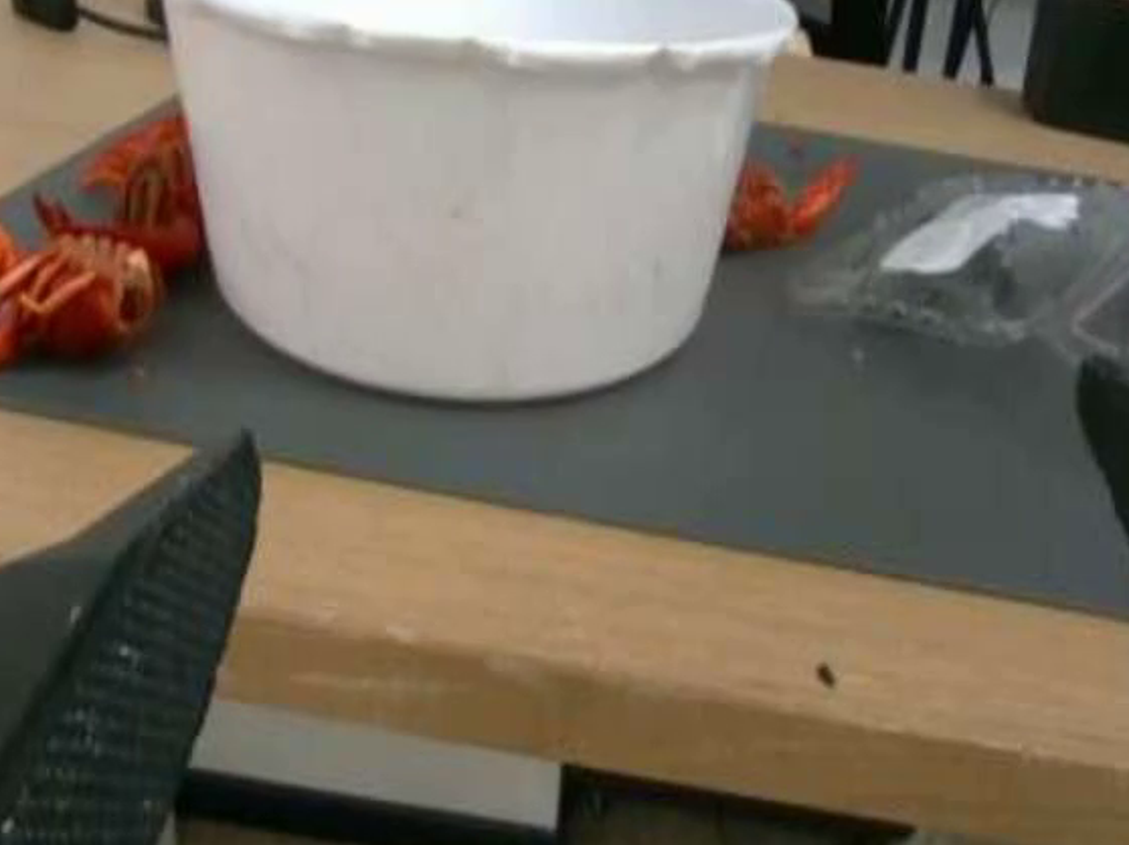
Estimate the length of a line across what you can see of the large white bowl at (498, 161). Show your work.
True size ≈ 17.3 cm
Opposite edges: (189, 115), (729, 196)
Size in pixels = √((729 - 189)² + (196 - 115)²) = 546 px
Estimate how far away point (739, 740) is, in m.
0.23
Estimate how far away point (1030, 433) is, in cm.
34.0
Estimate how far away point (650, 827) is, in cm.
119.4
